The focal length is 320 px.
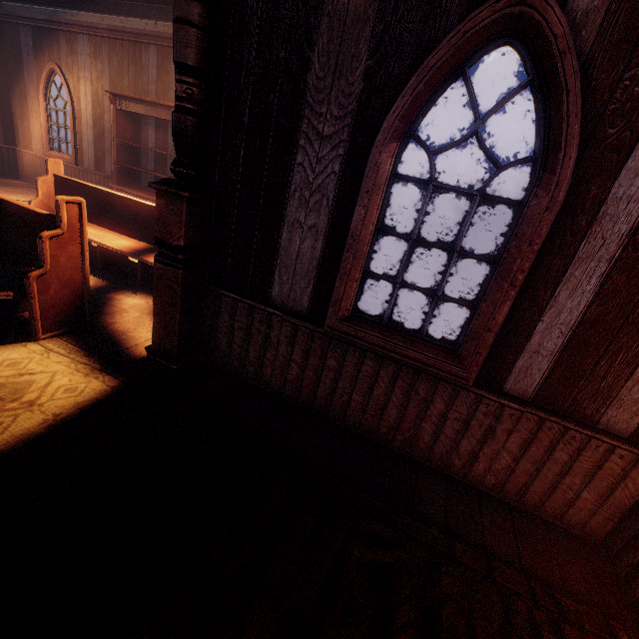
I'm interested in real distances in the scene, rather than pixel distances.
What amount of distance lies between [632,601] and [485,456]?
3.50ft

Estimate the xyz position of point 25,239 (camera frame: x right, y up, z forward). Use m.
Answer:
(-2.91, 0.79, 3.16)

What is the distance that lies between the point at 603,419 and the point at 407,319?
6.76 m

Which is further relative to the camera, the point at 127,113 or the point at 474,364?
the point at 127,113

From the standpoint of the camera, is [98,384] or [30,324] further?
[30,324]

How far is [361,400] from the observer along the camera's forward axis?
2773 millimetres

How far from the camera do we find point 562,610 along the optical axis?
1.88 meters

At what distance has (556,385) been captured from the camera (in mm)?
2217

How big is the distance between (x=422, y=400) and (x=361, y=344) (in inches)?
25.9

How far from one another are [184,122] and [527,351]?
2.89m

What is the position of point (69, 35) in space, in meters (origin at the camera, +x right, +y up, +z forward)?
(-5.86, 6.65, 7.48)

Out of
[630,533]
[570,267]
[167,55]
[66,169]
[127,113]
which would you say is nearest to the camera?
[570,267]

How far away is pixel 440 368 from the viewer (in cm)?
239

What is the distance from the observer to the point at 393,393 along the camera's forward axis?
2.64m

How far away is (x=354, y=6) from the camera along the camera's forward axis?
201cm

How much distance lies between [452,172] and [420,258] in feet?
221

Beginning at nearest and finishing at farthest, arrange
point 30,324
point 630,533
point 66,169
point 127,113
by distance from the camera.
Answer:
point 630,533
point 30,324
point 127,113
point 66,169

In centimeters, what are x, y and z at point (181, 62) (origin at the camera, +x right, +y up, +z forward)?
(-91, 169, 210)

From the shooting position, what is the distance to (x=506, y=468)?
8.13 feet

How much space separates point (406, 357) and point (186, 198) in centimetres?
204

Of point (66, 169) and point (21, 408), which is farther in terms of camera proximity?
point (66, 169)

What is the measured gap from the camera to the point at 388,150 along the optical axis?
211cm

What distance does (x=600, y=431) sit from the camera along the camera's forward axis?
2180mm
